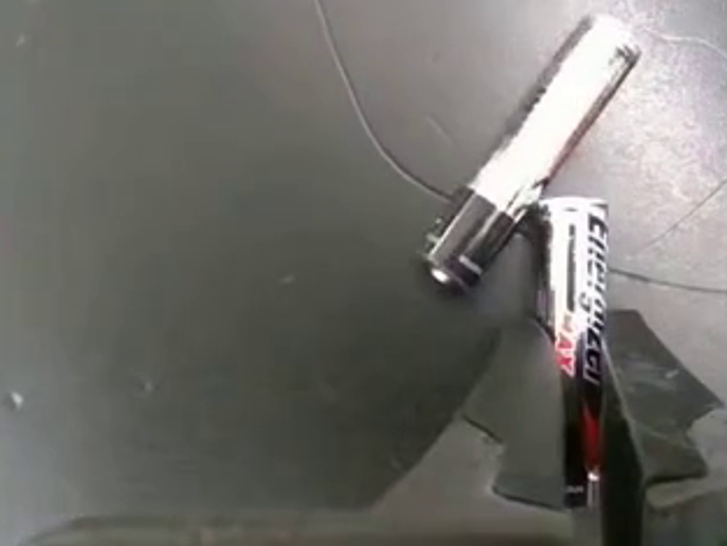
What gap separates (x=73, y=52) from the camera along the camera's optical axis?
0.339ft

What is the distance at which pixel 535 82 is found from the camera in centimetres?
9.6

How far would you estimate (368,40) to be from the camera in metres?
0.099

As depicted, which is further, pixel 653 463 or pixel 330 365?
pixel 330 365

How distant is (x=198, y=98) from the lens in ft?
0.333

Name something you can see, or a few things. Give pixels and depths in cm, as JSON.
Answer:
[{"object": "pale silvery battery", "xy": [530, 145], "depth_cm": 9.4}, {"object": "dark red-and-black battery", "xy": [577, 307], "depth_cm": 9.2}]

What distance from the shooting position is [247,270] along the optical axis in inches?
3.98

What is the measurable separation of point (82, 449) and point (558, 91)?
0.077 m

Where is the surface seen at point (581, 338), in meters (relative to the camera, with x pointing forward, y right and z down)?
(0.091, 0.027, 0.008)

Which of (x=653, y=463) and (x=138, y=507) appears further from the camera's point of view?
(x=138, y=507)

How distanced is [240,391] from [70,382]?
2.2cm

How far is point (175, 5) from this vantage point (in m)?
0.102

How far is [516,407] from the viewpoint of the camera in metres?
0.076

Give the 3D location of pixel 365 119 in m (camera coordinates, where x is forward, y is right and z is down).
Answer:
(0.099, 0.001, -0.020)

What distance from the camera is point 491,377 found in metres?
0.088

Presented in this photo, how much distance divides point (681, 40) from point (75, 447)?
0.315 feet

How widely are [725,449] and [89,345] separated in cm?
7.8
